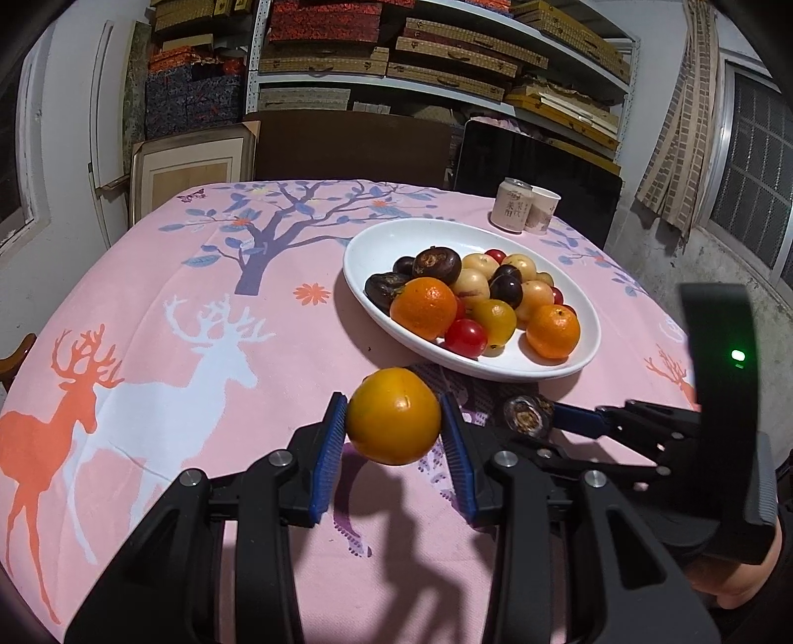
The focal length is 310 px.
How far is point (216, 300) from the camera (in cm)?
23.8
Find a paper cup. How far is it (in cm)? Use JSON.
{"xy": [543, 209], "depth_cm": 48.3}
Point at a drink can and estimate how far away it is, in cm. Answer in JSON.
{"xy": [513, 212], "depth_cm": 47.1}
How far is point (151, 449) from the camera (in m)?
0.13
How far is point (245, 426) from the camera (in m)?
0.16
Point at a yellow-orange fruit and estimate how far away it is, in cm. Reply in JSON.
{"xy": [393, 415], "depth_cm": 10.2}
